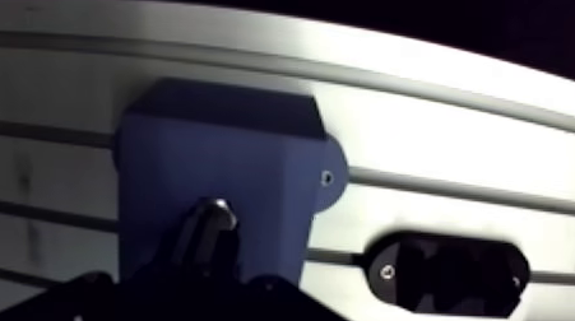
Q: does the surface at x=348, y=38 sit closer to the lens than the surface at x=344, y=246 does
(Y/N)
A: Y.
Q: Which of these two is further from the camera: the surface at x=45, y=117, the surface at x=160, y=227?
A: Between the surface at x=45, y=117 and the surface at x=160, y=227, the greater distance from the camera belongs to the surface at x=45, y=117.
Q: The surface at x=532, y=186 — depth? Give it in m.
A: The depth of the surface at x=532, y=186 is 0.253 m.
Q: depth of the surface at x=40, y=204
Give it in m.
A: The photo places the surface at x=40, y=204 at a depth of 0.255 m.
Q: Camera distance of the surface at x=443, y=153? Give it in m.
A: The surface at x=443, y=153 appears at a camera distance of 0.247 m.
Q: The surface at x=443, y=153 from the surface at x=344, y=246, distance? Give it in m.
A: A straight line from the surface at x=443, y=153 to the surface at x=344, y=246 would be 0.074 m long.
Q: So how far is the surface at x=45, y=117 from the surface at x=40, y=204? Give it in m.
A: Measured in 3D, the distance from the surface at x=45, y=117 to the surface at x=40, y=204 is 0.052 m.
